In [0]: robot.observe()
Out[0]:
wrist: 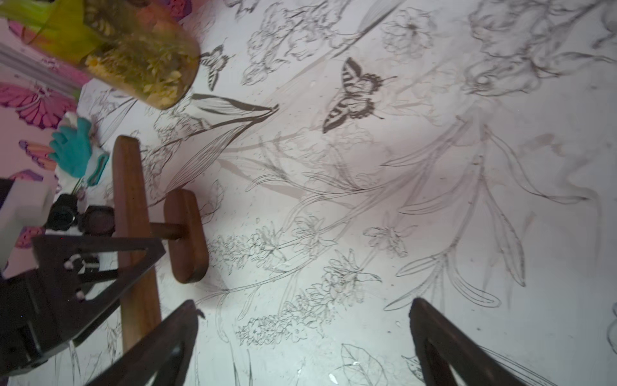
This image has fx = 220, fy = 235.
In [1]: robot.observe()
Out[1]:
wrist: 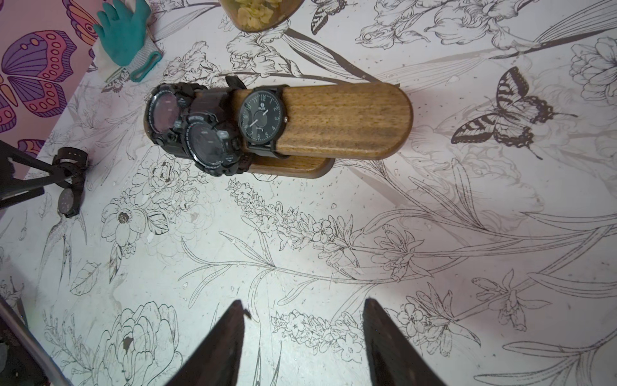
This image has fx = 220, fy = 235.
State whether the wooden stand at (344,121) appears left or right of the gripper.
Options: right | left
right
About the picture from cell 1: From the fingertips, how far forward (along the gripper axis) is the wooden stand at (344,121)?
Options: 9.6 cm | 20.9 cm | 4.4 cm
9.6 cm
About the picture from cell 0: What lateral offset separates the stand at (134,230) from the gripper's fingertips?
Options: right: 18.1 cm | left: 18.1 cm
left: 18.1 cm
